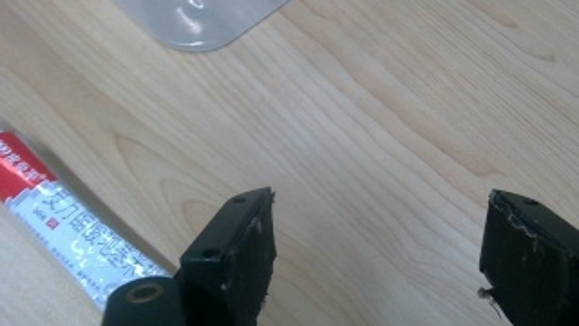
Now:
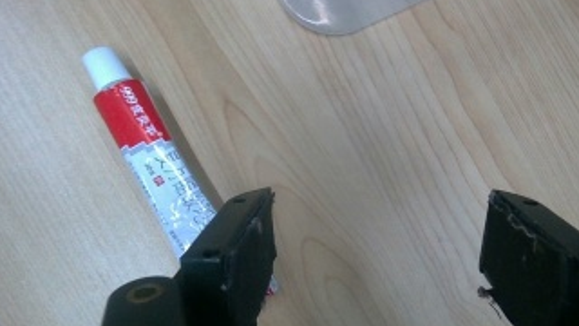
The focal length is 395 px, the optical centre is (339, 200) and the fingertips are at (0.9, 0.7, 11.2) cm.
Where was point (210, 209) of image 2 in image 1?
[117, 237]
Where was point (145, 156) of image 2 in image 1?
[32, 202]
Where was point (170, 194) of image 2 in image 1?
[68, 233]
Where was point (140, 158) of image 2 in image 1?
[27, 206]
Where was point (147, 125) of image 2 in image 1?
[27, 171]
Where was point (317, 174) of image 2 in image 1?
[228, 180]
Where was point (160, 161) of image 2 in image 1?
[49, 203]
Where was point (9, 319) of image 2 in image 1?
out of view
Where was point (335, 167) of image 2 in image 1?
[245, 168]
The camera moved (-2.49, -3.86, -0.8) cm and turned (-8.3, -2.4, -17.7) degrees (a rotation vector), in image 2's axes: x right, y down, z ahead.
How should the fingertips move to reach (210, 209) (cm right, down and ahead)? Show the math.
Same point in image 1: (117, 237)
Lens distortion: small
Corrected for the turn = (117, 237) rotated by (8.3, 2.4, 17.7) degrees = (144, 115)
Parallax in y = 115 - 209 = -94 px
Pixels from centre = 115 - 200 = -85 px
Depth = (focal length * move down - pixels from centre * move ahead) / parallax = (395 * (-3.86) - (-85) * (-0.8)) / (-94) = (-1524.7 - 68) / (-94) = -1592.7 / (-94) = 16.9 cm
Right of the camera = (x - centre x) * depth / focal length = (210 - 339) * 16.9 / 395 = -5.5 cm
Down from the camera = (y - centre y) * depth / focal length = (209 - 200) * 16.9 / 395 = 0.4 cm
Offset = (right, down, depth) - fingertips = (-5.5, 0.4, 16.9) - (0.9, 0.7, 11.2) = (-6.4, -0.3, 5.7) cm
Would closing now pinch that exact spot? no
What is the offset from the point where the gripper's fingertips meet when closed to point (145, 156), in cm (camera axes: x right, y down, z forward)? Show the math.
Same point in image 1: (32, 202)
Lens distortion: small
Corrected for the turn = (32, 202) rotated by (8.3, 2.4, 17.7) degrees = (72, 55)
Parallax in y = 55 - 156 = -101 px
Pixels from centre = 55 - 200 = -145 px
Depth = (focal length * move down - pixels from centre * move ahead) / parallax = (395 * (-3.86) - (-145) * (-0.8)) / (-101) = (-1524.7 - 116) / (-101) = -1640.7 / (-101) = 16.2 cm
Right of the camera = (x - centre x) * depth / focal length = (145 - 339) * 16.2 / 395 = -8.0 cm
Down from the camera = (y - centre y) * depth / focal length = (156 - 200) * 16.2 / 395 = -1.8 cm
Offset = (right, down, depth) - fingertips = (-8.0, -1.8, 16.2) - (0.9, 0.7, 11.2) = (-8.9, -2.5, 5.0) cm
Would closing now pinch that exact spot? no
